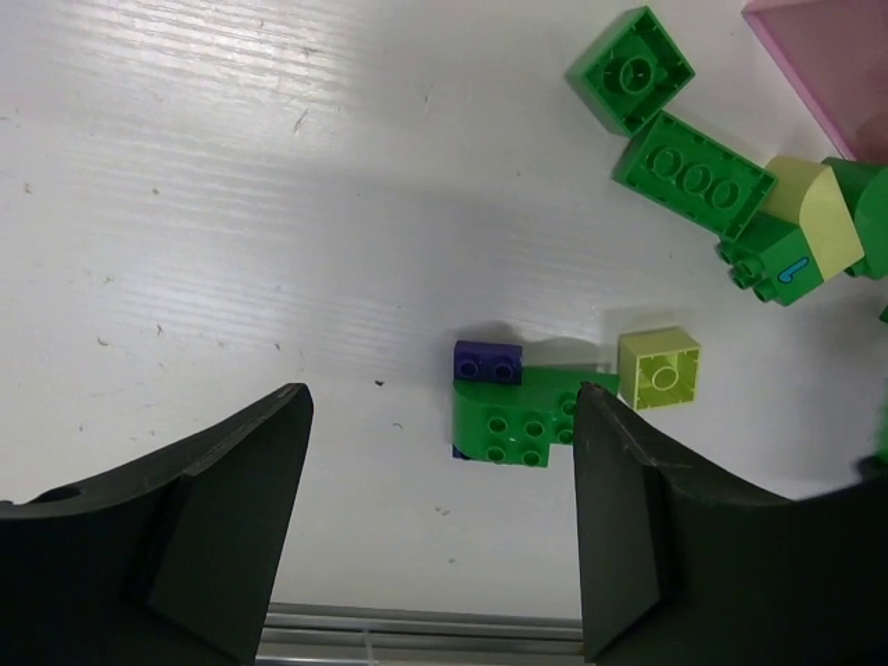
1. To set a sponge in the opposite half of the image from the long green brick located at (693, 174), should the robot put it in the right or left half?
Left.
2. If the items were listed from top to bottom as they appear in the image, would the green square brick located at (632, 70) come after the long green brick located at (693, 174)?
No.
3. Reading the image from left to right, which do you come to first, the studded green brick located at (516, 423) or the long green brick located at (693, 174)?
The studded green brick.
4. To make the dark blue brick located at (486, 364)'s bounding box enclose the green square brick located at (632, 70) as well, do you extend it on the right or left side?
Right.
